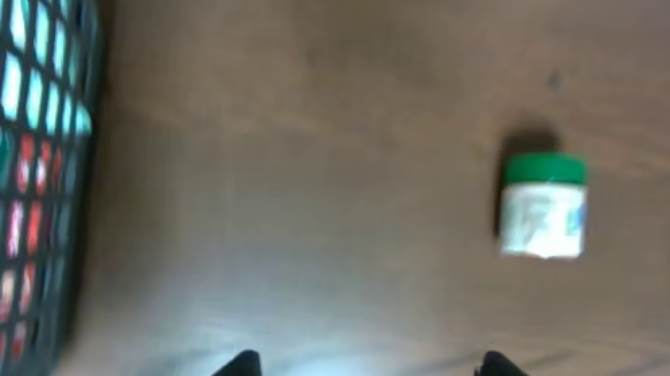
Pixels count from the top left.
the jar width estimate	6 cm.
